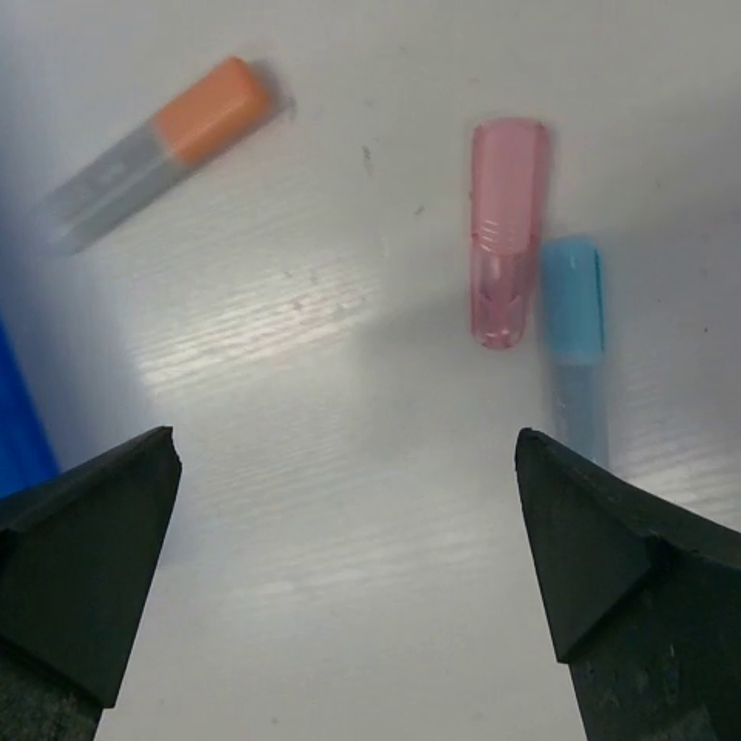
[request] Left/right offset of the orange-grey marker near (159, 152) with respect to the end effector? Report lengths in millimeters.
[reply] left by 81
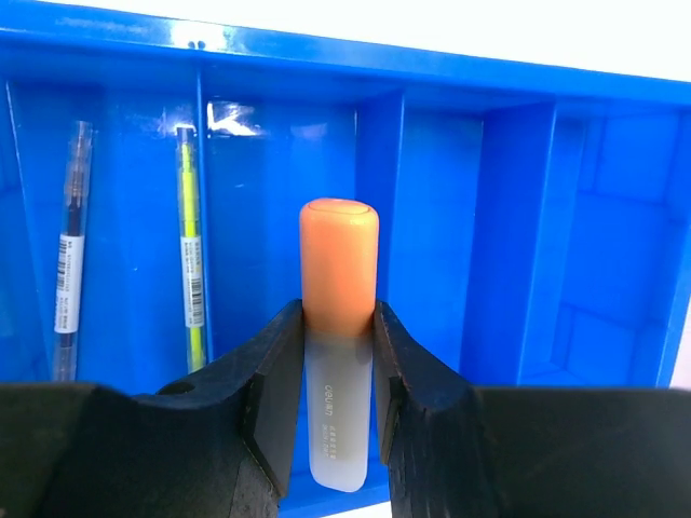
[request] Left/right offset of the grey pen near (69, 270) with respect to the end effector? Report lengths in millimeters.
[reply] left by 129
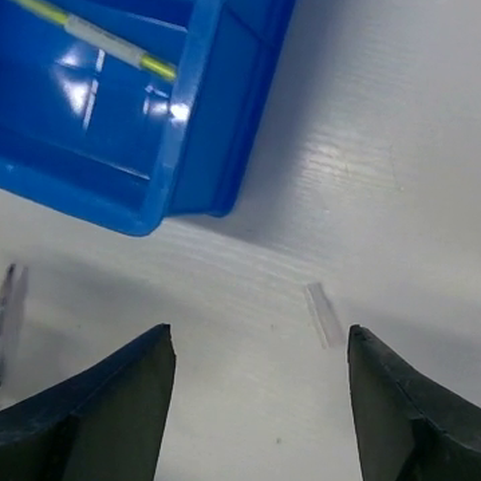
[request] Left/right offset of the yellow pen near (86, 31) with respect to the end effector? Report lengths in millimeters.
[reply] left by 95
